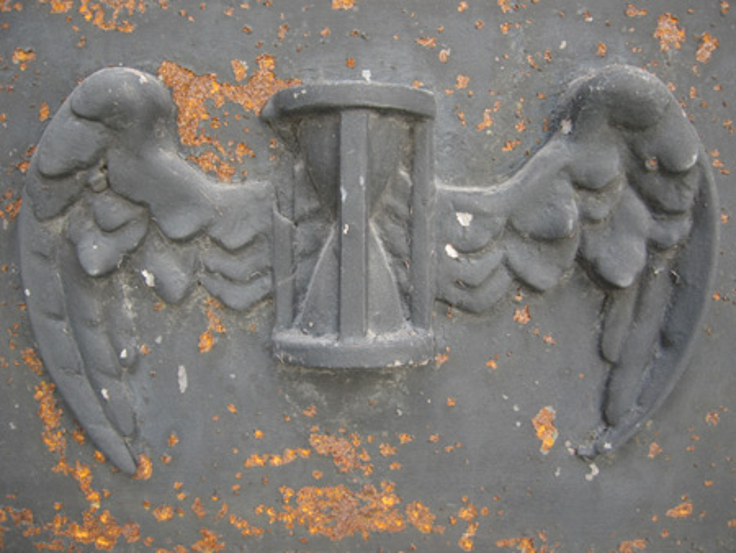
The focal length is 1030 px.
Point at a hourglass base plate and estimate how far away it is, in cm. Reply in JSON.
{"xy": [354, 350], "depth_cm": 43.5}
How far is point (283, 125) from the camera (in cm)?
46.2
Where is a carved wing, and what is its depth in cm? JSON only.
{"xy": [125, 233], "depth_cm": 46.2}
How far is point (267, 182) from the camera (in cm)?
46.6
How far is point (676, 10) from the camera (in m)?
0.467
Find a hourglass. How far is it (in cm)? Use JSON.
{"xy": [354, 226], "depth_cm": 43.9}
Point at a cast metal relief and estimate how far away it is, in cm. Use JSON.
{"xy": [363, 238], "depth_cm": 44.1}
